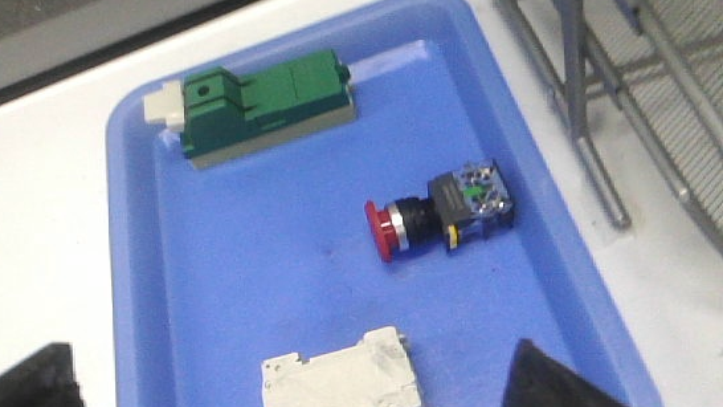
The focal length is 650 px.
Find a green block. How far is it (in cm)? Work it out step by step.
Position in the image: (239, 116)
Opposite edges: (184, 125), (348, 74)
Span in pixels = √((348 - 184)² + (125 - 74)²) = 172 px
Actual span ≈ 11.0 cm
Depth = focal length · actual span / span in pixels = 650 · 11.0 / 172 = 41.6 cm
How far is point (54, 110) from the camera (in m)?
0.52
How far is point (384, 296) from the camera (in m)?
0.37
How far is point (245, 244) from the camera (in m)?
0.41
